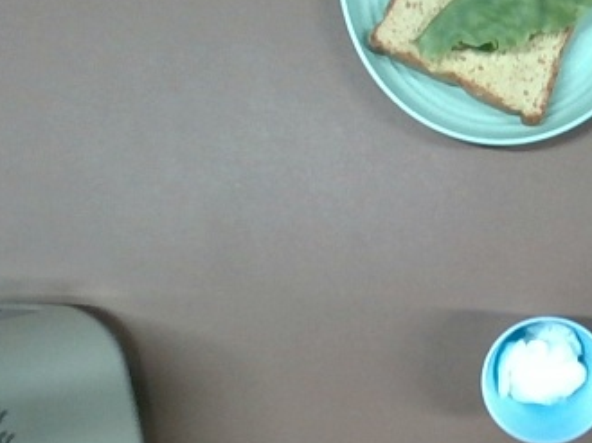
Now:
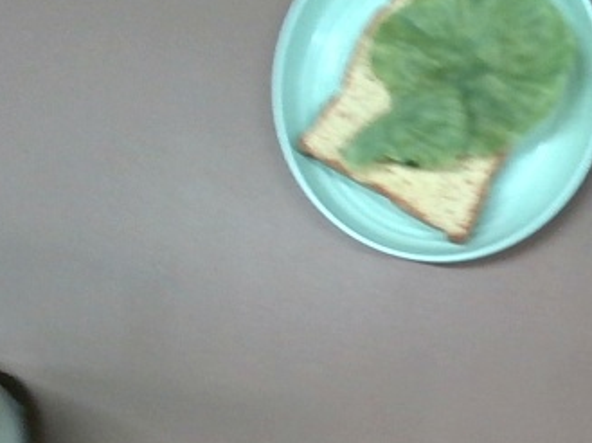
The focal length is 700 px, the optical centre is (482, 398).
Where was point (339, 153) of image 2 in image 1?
[411, 45]
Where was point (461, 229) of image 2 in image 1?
[536, 109]
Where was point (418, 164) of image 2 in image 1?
[494, 47]
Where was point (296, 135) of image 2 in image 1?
[364, 32]
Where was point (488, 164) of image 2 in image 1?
[558, 41]
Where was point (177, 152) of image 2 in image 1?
[239, 63]
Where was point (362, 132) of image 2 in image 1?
[432, 20]
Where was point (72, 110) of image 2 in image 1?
[126, 31]
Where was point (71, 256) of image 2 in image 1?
[145, 183]
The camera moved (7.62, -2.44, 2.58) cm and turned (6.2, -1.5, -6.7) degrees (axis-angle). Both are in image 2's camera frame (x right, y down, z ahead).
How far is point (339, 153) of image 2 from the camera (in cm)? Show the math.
In image 1: (411, 45)
Lens distortion: small
Corrected for the turn = (411, 45) rotated by (-6.2, 1.5, 6.7) degrees = (468, 131)
Parallax in x = 468 − 339 = 129 px
Pixels from centre = 468 − 482 = -14 px
Depth = (focal length × move right − pixels from centre × move ahead) / parallax = (700 × 7.62 − (-14) × 2.58) / 129 = (5334 − (-36.12)) / 129 = 5370.12 / 129 = 41.6 cm
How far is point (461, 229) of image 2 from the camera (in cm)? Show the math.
In image 1: (536, 109)
Lens distortion: small
Corrected for the turn = (536, 109) rotated by (-6.2, 1.5, 6.7) degrees = (580, 202)
Parallax in x = 580 − 461 = 119 px
Pixels from centre = 580 − 482 = 98 px
Depth = (focal length × move right − pixels from centre × move ahead) / parallax = (700 × 7.62 − 98 × 2.58) / 119 = (5334 − 252.84) / 119 = 5081.16 / 119 = 42.7 cm
